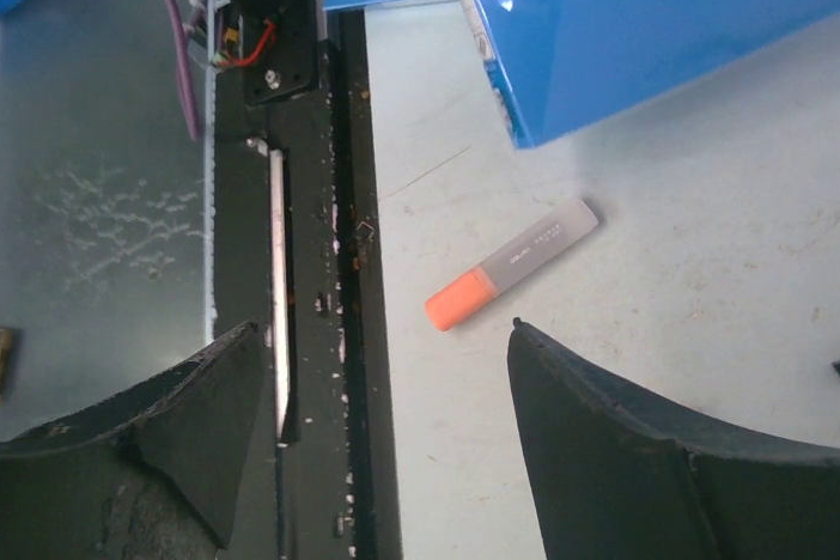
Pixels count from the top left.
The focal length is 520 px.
**If someone looks at this photo as it is, which side, left or right, should they search for the blue case at (589,48)?**
right

**If I tell the robot to shift its gripper leftward in the camera frame, will that help it reach the orange highlighter at (567,224)?**
no

